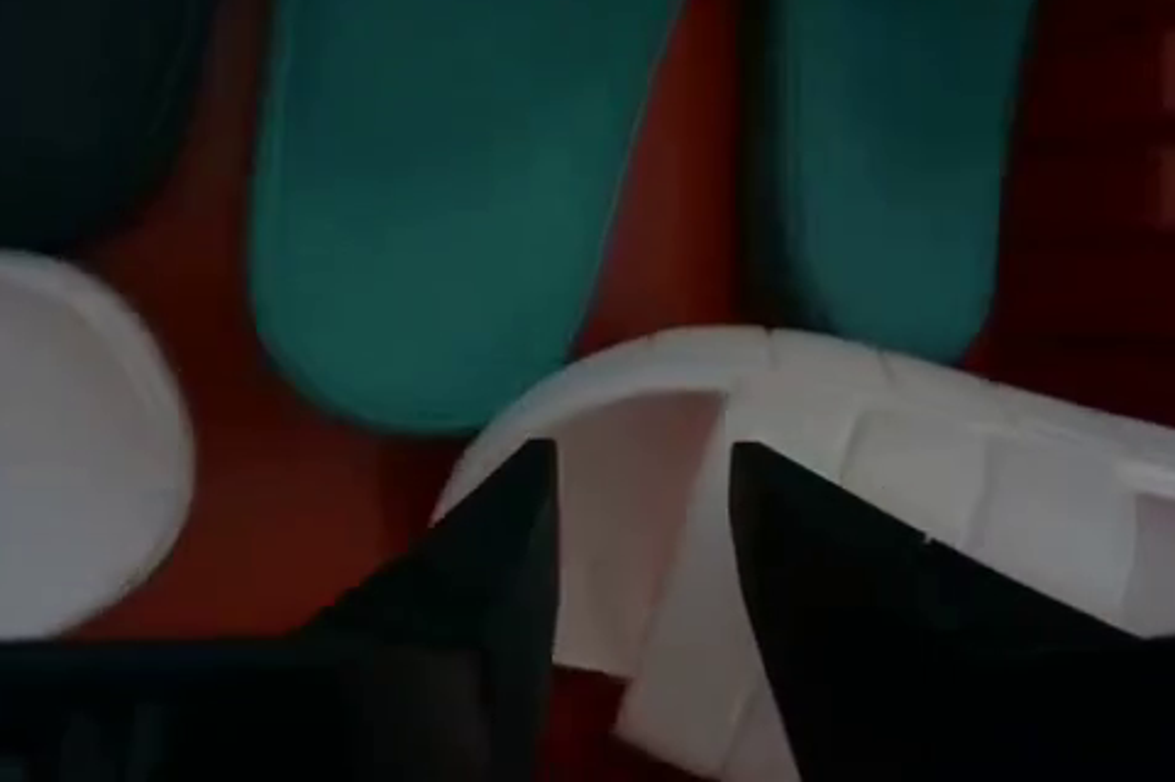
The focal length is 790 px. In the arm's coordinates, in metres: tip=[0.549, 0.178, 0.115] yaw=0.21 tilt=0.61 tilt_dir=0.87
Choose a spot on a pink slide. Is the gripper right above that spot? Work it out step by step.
Pink slide: pixel (641, 431)
Where the gripper would land: (465, 441)
Offset right in the picture: about 0.017 m
Offset up in the picture: about 0.004 m
Picture right, in the arm's axes = (cos(yaw), sin(yaw)) = (cos(0.21), sin(0.21)) = (0.978, 0.208)
Picture up, in the arm's axes = (-sin(yaw), cos(yaw)) = (-0.208, 0.978)
Move = offset right * picture right + offset up * picture up = 0.017 * (0.978, 0.208) + 0.004 * (-0.208, 0.978) = (0.016, 0.007) m
Target = tip + move = (0.549, 0.178) + (0.016, 0.007) = (0.565, 0.185) m
Length of the move = sqrt(0.016^2 + 0.007^2) = 0.017 m
Lined up (within 0.02 m)? 0.017 < 0.02, so yes
